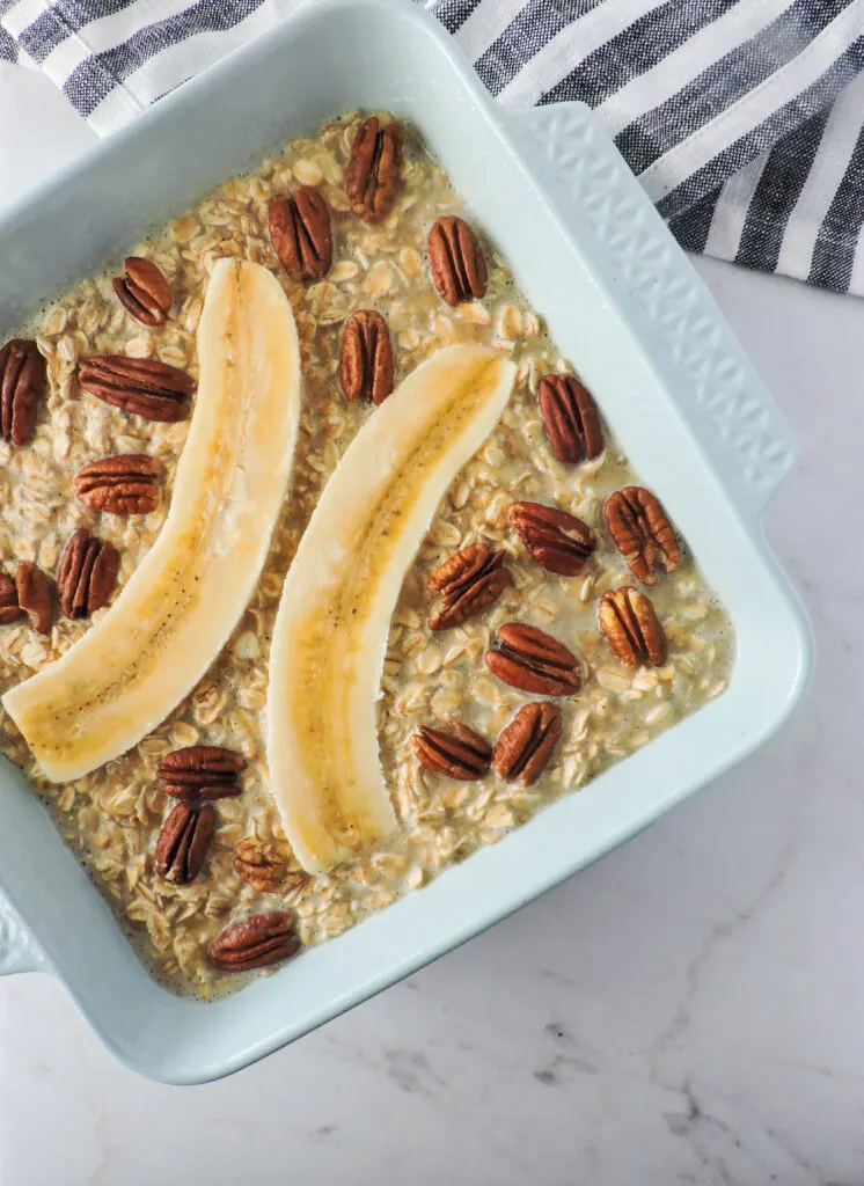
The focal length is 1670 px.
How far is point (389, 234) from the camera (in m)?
0.490
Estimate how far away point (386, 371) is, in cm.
48.4
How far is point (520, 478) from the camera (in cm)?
48.4
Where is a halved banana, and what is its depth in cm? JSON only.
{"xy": [363, 598], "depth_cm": 48.2}
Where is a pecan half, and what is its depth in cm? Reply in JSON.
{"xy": [138, 386], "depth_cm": 48.4}
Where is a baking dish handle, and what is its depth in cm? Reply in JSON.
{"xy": [658, 295], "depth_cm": 44.7}
